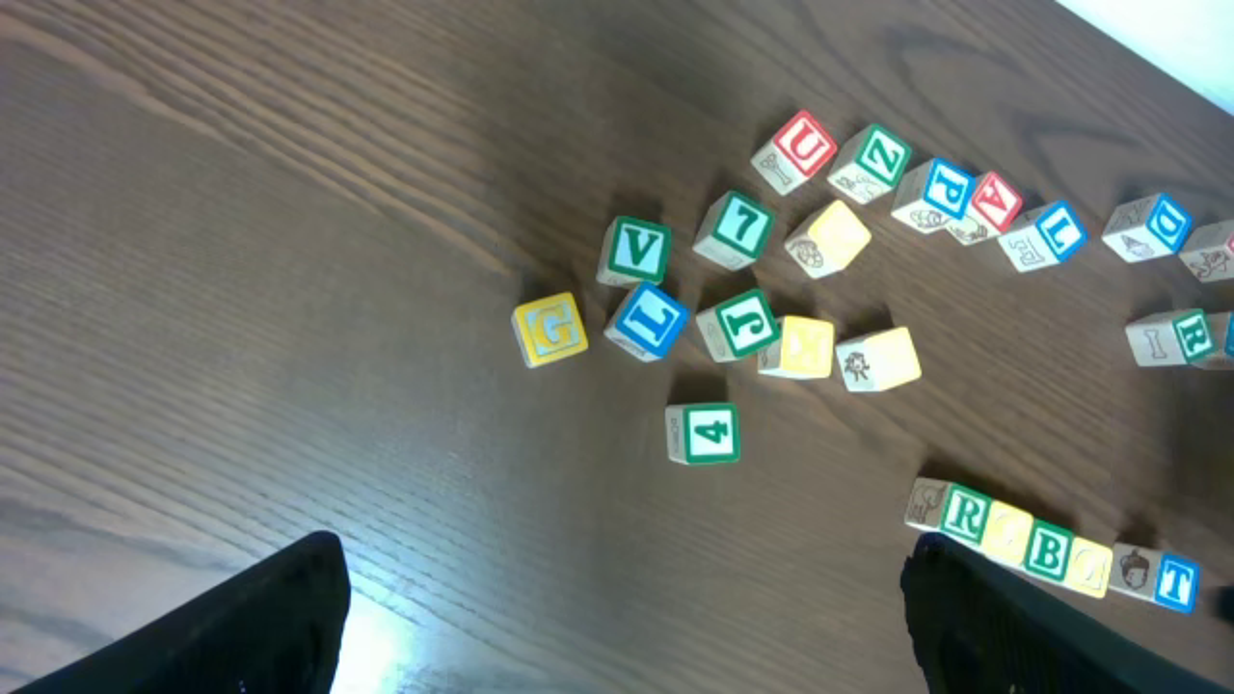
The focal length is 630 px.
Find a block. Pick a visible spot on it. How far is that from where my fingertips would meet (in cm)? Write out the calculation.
Where the fingertips would meet: pixel (615, 569), depth ≈ 9.5 cm
Block: pixel (550, 336), depth ≈ 30.9 cm
Ahead = object depth - fingertip depth = 30.9 - 9.5 = 21.4 cm
Right of the fingertips ≈ -3.4 cm
Down from the fingertips ≈ -3.9 cm
Total distance = sqrt(ahead^2 + right^2 + down^2) = sqrt(21.4^2 + (-3.4)^2 + (-3.9)^2) = 22.0 cm
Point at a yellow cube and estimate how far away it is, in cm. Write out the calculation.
Location: (1090, 561)
Opposite edges: (1083, 592), (1095, 543)
Size in pixels = sqrt((1095 - 1083)^2 + (592 - 543)^2) = 50 px
Actual size ≈ 3.0 cm
Distance from the camera = focal length * actual size / size in pixels = 630 * 3.0 / 50 = 37.8 cm
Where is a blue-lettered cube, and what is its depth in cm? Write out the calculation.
Location: (648, 320)
Opposite edges: (628, 352), (666, 294)
Size in pixels = sqrt((666 - 628)^2 + (352 - 294)^2) = 69 px
Actual size ≈ 3.6 cm
Distance from the camera = focal length * actual size / size in pixels = 630 * 3.6 / 69 = 32.9 cm
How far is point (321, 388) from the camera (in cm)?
31.3
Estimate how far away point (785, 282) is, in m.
0.37
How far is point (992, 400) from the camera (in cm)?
39.9
